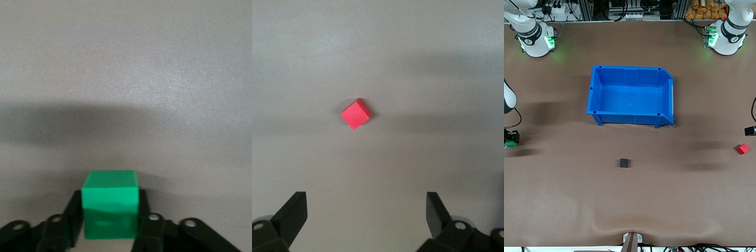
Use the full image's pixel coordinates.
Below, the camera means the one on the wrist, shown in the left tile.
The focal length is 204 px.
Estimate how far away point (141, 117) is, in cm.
14.9
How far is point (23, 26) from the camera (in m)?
0.14
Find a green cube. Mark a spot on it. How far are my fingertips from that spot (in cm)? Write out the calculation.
Where the fingertips would meet: at (110, 200), depth ~ 16.4 cm
Green cube: at (111, 207), depth ~ 12.6 cm
Ahead = object depth - fingertip depth = 12.6 - 16.4 = -3.8 cm
Right of the fingertips ~ 0.3 cm
Down from the fingertips ~ -0.9 cm
Straight-line distance = sqrt(ahead**2 + right**2 + down**2) = sqrt((-3.8)**2 + 0.3**2 + (-0.9)**2) = 3.9 cm
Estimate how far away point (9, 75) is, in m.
0.15
